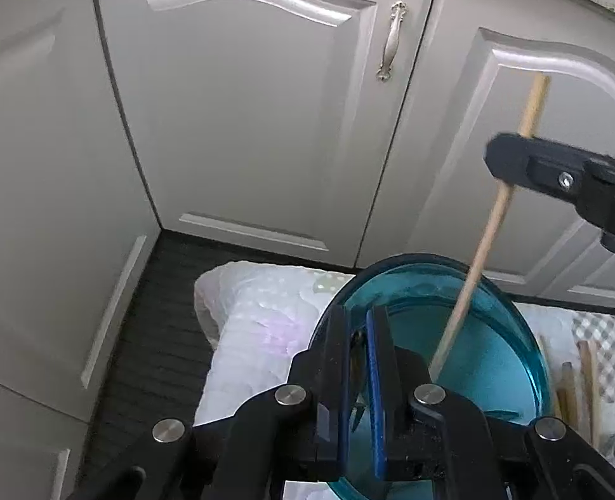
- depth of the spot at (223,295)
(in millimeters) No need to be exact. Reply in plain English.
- Looks like 401 mm.
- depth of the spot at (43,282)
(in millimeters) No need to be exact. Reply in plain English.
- Looks like 486 mm.
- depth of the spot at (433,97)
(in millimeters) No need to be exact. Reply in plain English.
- Looks like 469 mm.
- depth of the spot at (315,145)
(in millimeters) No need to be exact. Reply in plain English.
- Looks like 586 mm.
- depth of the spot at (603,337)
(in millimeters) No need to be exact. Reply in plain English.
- Looks like 297 mm.
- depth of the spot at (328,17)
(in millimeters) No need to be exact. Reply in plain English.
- Looks like 405 mm.
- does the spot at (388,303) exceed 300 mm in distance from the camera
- No.
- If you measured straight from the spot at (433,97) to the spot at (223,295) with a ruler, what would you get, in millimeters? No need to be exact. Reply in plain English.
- 360 mm or so.
